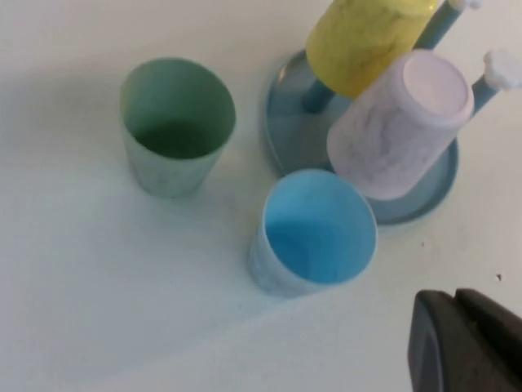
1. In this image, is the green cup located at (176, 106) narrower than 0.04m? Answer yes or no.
No.
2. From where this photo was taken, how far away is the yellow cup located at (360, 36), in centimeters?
35.7cm.
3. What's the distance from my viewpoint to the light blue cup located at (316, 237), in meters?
0.392m.
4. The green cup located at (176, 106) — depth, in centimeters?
39.1cm.
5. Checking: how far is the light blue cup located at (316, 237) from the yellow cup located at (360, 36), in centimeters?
15.4cm.
